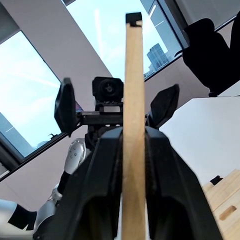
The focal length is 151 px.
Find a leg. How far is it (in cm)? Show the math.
Pixel: (134, 75)
Endpoints: (123, 126), (144, 126)
Apparent size = 144 - 123 = 21 px
Physical size ≈ 1.2 cm
Distance from the camera = focal length * physical size / apparent size = 151 * 1.2 / 21 = 8.6 cm
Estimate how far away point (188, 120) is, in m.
0.661
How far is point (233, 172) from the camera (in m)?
0.288
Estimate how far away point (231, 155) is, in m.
0.357
